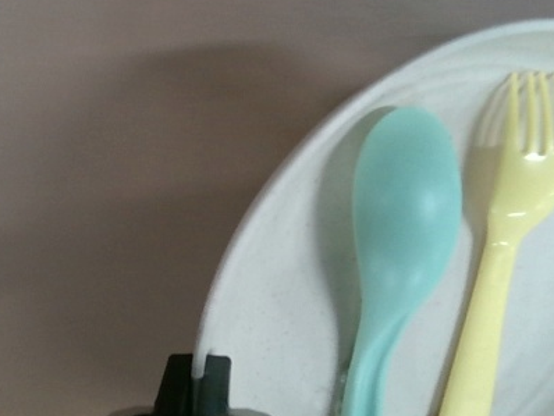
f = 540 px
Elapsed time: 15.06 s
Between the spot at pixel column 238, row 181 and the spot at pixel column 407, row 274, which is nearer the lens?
spot at pixel column 407, row 274
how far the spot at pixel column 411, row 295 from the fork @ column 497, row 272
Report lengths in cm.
5
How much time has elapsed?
The elapsed time is 15.06 s.
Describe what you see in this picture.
A pale, speckled plate sits on a brownish surface, with a light teal spoon and a pale yellow fork lying on it. The dark tips of a gripper show at the bottom edge, by the rim of the plate. Soft shadows fall across the surface on the left.
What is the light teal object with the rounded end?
It is a spoon.
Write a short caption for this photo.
A teal spoon and a yellow fork rest on a pale plate as a dark gripper meets its rim.
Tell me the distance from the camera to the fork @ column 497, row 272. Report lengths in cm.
19
